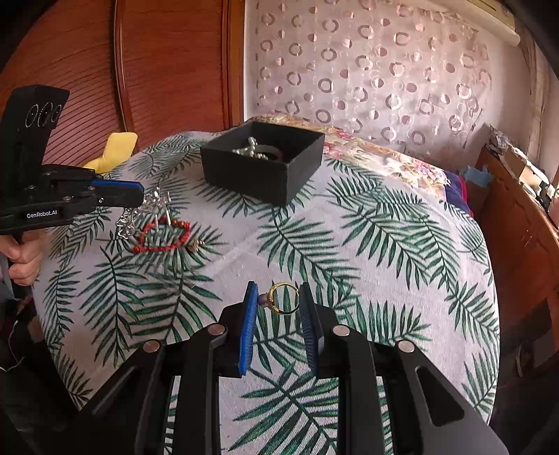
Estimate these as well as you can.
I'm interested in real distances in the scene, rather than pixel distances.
1. Work out how far the spot at (127, 152) is from the spot at (186, 254).
Approx. 62.2 cm
2. Depth to the spot at (183, 187), please.
Approx. 28.5 cm
3. How much distance separates the camera from the spot at (116, 193)?
Approx. 13.7 cm
4. Which would the camera see as farther away: the spot at (127, 152) or the spot at (445, 282)?
The spot at (127, 152)
5. how far the spot at (183, 187) from the spot at (116, 193)
Approx. 15.3 cm
6. Please tell me the depth of the spot at (412, 226) as seen from the camera.
Approx. 23.6 cm
